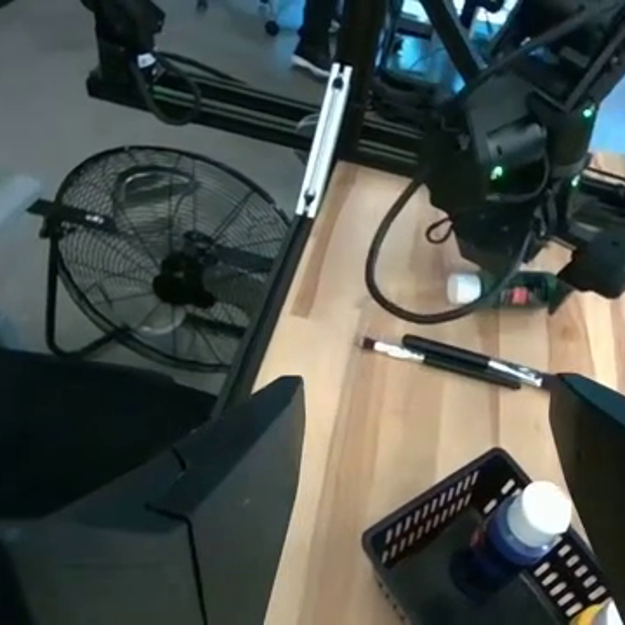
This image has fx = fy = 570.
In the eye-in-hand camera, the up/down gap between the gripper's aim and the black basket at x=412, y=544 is 20.2 cm down.
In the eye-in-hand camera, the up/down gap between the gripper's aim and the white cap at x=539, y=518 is 13.8 cm down.
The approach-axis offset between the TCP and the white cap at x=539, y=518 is 12.9 cm.
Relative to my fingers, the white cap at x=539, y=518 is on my right.
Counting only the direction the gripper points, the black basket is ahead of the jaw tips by 18.0 cm.
